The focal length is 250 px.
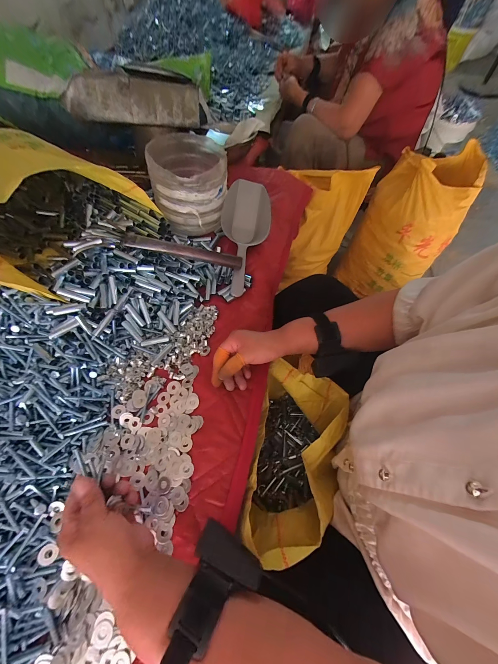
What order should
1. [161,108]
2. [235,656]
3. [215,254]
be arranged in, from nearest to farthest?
[235,656], [215,254], [161,108]

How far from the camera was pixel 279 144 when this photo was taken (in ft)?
3.549

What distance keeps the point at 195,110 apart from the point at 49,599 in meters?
0.872

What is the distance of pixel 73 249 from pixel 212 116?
57.8 cm

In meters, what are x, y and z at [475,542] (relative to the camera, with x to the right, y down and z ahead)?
(0.146, 0.136, 0.162)

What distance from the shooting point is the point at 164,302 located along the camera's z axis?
0.474 m

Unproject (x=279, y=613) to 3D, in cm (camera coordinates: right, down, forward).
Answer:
(2.9, 26.9, 23.9)

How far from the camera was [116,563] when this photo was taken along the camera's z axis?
0.230m

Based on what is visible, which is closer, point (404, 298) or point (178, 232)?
point (404, 298)

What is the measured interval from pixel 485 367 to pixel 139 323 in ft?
1.527

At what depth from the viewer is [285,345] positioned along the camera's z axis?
401 millimetres

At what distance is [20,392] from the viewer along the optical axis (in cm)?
38.1

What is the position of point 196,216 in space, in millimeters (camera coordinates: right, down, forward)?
(-109, -240, 519)

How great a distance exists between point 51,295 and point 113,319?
0.096m

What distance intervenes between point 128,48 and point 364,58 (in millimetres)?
875

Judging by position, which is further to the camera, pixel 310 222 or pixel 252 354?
pixel 310 222

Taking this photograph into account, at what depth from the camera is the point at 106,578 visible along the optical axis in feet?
0.737

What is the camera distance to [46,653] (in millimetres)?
275

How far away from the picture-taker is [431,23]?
696 mm

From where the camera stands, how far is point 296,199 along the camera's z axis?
2.327 ft

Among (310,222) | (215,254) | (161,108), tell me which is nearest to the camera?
(215,254)

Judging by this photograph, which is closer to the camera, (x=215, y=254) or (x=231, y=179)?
(x=215, y=254)

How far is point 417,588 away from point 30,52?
3.636 feet
